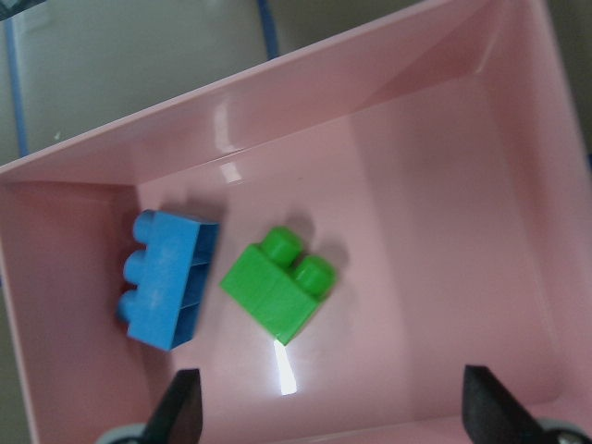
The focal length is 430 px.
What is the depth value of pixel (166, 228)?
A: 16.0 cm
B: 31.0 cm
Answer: B
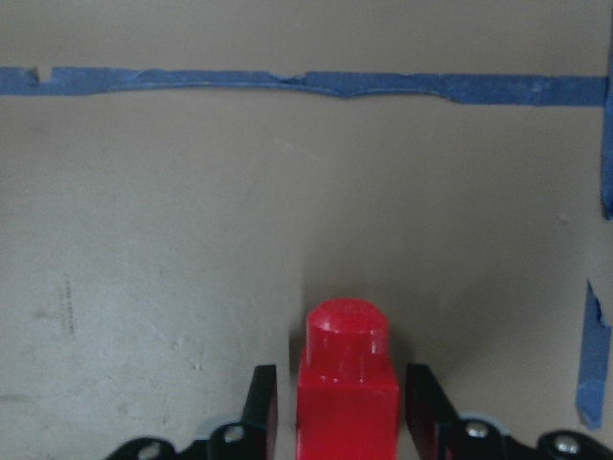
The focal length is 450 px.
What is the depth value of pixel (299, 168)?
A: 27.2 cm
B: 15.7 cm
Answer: B
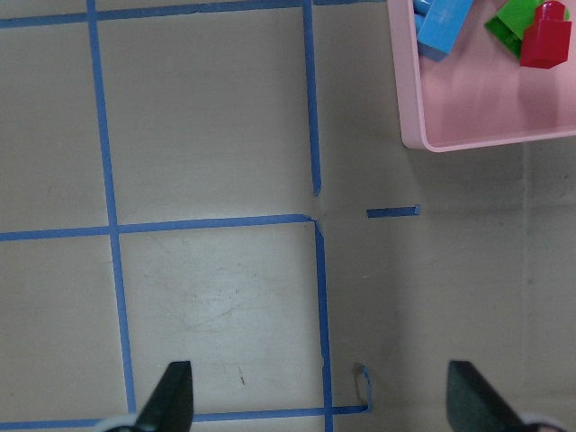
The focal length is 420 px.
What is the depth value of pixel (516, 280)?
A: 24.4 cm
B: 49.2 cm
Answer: B
